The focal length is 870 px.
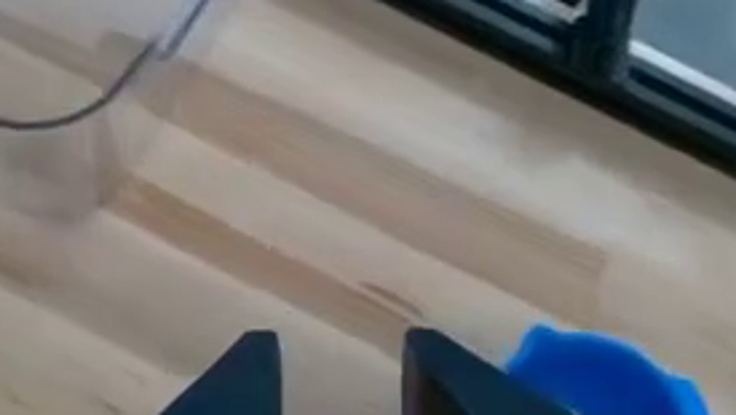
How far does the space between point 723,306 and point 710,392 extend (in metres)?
0.037

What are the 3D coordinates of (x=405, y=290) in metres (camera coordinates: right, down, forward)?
(0.013, 0.033, 0.345)

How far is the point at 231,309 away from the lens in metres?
0.325

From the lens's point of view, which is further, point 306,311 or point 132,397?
point 306,311

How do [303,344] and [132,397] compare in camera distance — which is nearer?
[132,397]

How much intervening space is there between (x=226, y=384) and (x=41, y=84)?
0.283 metres

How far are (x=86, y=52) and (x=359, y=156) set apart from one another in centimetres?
12.0

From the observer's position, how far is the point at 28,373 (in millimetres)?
298

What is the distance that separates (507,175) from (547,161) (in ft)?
0.065

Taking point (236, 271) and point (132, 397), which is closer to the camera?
point (132, 397)

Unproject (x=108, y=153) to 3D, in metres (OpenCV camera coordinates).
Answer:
(-0.103, -0.021, 0.333)

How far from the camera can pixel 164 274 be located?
0.323 metres

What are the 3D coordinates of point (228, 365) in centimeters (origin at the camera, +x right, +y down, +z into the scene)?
(-1.5, 1.7, 9.2)

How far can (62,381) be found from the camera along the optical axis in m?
0.300

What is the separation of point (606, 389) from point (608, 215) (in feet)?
0.311

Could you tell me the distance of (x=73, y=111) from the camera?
1.100 feet

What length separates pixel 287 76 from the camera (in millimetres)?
364

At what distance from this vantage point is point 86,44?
0.346m

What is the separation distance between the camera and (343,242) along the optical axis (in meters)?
0.345

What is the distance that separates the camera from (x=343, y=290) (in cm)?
33.9

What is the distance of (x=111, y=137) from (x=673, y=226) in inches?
9.33
